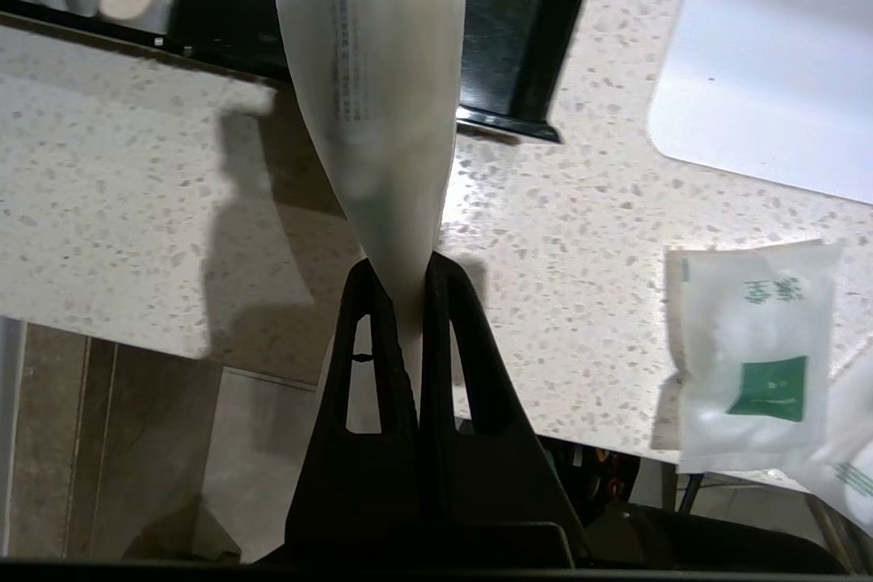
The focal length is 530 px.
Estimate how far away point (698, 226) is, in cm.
21.4
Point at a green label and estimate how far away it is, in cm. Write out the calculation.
Pixel: (772, 378)
Opposite edges: (740, 384), (803, 389)
Size in pixels = √((803 − 740)² + (389 − 384)²) = 63 px
Physical size ≈ 2.6 cm
Depth = focal length × physical size / size in pixels = 530 × 2.6 / 63 = 21.9 cm
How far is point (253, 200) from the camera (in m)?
0.217
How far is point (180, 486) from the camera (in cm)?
98.1
